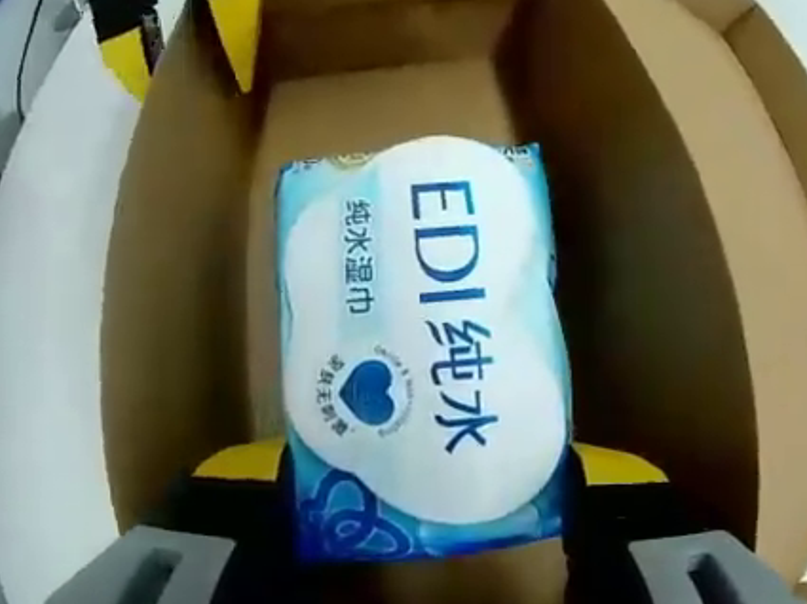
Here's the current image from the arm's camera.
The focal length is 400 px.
Suppose a toy car drives from the box at x=726, y=301 straight to the photo's left side. Does it have to cross the middle of the photo?
(a) yes (b) no

a

Which side of the frame, left or right, is free of the box at x=726, y=301?
(a) left (b) right

a

